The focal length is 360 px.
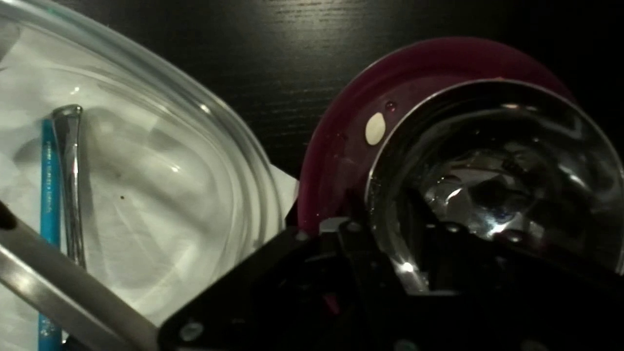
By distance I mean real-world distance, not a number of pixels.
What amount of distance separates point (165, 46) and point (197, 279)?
0.433ft

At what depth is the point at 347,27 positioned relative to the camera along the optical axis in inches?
8.33

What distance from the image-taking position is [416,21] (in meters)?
0.22

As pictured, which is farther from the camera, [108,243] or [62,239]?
[108,243]

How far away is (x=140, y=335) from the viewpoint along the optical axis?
0.10 meters

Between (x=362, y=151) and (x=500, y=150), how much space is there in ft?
0.24

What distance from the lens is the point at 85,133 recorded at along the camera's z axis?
19.0cm

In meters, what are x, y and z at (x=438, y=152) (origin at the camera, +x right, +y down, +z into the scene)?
(0.061, -0.012, 0.175)

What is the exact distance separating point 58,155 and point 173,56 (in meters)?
0.08

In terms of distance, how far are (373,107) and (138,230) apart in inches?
5.88

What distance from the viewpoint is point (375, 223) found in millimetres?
168

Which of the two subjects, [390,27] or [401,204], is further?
[390,27]

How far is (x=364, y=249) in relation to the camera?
111 mm

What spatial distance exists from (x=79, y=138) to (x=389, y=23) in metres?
0.18

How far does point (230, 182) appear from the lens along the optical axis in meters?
0.20

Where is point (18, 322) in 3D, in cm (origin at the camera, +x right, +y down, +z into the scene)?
(-15.6, 7.7, 18.9)

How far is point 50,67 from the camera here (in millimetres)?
185

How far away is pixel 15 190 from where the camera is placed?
187 millimetres

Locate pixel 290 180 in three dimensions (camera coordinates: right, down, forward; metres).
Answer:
(-0.014, 0.002, 0.208)

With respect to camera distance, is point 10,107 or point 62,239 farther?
point 10,107
